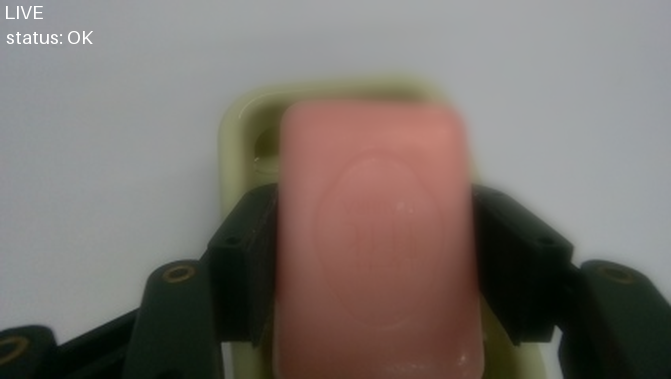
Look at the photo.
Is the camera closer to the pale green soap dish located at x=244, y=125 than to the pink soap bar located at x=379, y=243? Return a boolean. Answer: False
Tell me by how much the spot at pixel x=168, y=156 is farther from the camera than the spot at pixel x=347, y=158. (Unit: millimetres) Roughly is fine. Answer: 60 millimeters.
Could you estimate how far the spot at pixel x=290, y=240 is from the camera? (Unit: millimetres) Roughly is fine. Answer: 81 millimeters.
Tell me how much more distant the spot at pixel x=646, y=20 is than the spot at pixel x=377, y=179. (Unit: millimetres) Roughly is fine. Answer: 114 millimeters.
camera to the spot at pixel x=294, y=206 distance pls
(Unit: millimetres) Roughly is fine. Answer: 82 millimeters.
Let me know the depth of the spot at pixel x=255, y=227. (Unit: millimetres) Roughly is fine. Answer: 74 millimeters.
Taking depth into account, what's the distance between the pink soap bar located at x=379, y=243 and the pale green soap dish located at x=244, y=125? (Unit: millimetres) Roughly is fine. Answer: 66 millimeters.
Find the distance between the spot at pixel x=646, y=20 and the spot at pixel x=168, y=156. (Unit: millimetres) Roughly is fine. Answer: 267 millimeters.
